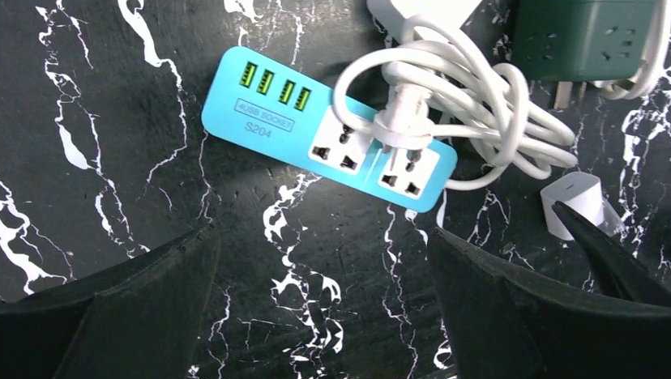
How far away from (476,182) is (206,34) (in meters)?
0.21

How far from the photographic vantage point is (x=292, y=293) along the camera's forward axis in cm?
26.7

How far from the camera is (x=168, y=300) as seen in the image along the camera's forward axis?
0.332 ft

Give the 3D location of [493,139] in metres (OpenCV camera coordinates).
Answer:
(0.099, -0.031, 0.221)

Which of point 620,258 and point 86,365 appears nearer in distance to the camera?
point 86,365

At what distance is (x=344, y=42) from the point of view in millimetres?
219

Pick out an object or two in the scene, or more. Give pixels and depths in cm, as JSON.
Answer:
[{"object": "white plug", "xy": [402, 115], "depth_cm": 17.6}, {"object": "teal power strip", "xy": [327, 152], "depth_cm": 20.8}]

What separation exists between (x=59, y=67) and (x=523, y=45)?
0.921 feet

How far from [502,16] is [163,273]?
26.3 cm

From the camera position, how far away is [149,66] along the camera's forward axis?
0.19 meters

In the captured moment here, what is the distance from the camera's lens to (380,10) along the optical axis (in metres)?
0.21

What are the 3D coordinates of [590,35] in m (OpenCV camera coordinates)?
(0.147, -0.089, 0.203)

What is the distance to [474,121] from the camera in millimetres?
222

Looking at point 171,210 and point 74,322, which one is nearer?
point 74,322

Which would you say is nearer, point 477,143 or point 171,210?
point 171,210

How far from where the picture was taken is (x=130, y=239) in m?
0.22

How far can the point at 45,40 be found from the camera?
0.572 ft

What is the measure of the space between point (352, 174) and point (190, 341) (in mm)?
129
